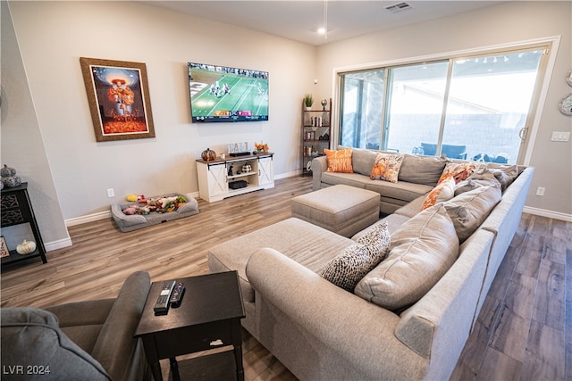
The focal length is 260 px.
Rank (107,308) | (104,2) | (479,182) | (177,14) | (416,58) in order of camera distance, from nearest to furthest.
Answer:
(107,308) → (479,182) → (104,2) → (177,14) → (416,58)

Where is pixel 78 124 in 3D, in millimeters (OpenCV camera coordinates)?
(-2504, -797, 3127)

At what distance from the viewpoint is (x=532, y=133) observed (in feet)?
11.3

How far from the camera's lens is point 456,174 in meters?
2.88

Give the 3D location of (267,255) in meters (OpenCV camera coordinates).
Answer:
(-0.09, 0.33, 1.30)

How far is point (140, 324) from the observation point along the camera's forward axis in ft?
3.30

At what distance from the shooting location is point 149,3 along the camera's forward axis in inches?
131

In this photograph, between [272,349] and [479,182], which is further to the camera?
[479,182]

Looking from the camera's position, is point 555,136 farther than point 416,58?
No

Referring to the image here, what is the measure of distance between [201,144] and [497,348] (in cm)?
416

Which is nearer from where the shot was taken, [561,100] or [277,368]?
[277,368]

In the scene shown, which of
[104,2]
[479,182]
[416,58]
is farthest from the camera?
[416,58]

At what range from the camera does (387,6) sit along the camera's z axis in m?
3.53

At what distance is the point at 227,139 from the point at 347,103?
2.74 metres

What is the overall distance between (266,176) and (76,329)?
149 inches

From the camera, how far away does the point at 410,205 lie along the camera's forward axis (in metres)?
2.66

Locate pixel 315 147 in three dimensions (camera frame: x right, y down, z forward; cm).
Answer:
(67, -99, 602)

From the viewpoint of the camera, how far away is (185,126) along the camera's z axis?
4.02 meters

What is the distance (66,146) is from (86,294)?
6.53ft

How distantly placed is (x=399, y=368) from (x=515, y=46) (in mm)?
4469

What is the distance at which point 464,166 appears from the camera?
2.92 metres

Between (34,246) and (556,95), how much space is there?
603cm

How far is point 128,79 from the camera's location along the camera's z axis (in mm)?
3352
